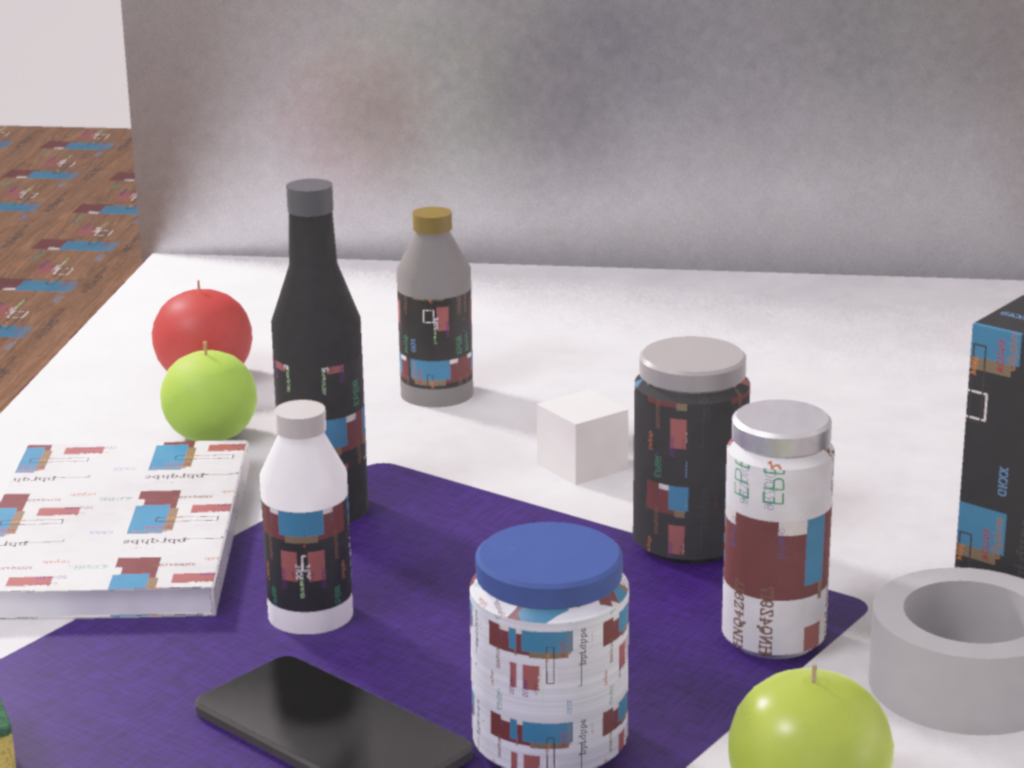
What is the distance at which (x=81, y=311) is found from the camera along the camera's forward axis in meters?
4.448

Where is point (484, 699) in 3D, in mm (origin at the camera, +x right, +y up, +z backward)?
(-15, -168, -1104)

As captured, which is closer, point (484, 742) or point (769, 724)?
point (769, 724)

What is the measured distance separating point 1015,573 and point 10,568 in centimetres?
61.9

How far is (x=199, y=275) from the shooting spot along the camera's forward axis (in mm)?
1903

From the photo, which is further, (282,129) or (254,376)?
(282,129)

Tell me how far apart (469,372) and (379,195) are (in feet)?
1.189

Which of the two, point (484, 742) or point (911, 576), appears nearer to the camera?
point (484, 742)

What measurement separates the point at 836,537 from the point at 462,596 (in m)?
0.259

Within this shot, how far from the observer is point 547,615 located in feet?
3.503

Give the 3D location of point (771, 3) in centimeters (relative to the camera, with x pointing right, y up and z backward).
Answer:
(22.6, 33.1, -180.2)

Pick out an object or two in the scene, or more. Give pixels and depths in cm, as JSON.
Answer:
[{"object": "jar", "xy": [778, 528], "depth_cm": 118.7}]

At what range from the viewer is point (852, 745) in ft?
3.353

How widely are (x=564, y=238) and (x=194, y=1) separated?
398 millimetres

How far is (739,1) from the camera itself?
1.806 m

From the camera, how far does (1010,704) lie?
3.733 feet

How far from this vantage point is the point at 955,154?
1829 mm

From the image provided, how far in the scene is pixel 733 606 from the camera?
1.222 meters
